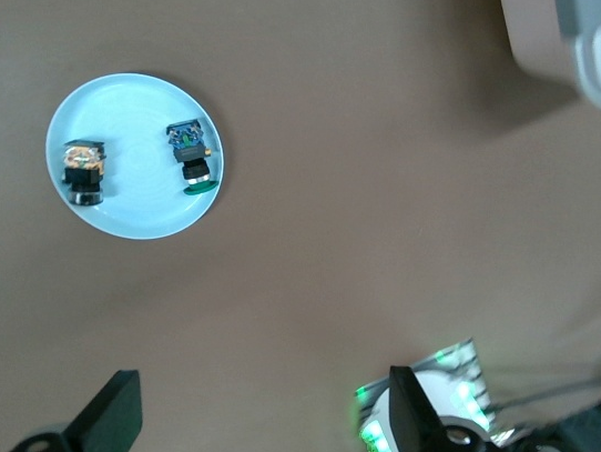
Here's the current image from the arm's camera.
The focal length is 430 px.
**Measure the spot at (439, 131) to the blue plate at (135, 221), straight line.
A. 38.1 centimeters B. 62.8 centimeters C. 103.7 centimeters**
A

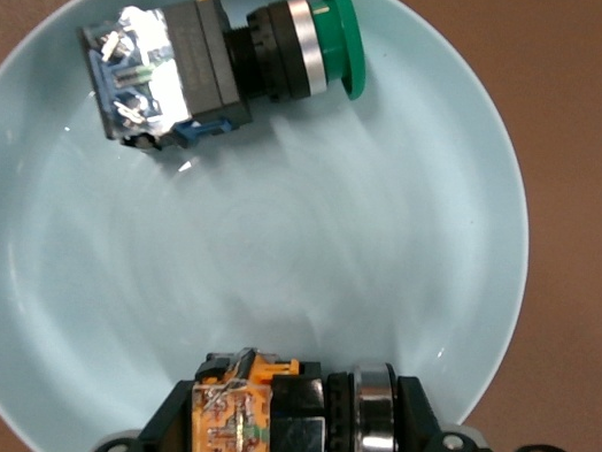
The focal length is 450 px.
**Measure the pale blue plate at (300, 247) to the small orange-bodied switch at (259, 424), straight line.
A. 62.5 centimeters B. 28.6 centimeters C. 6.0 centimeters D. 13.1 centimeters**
C

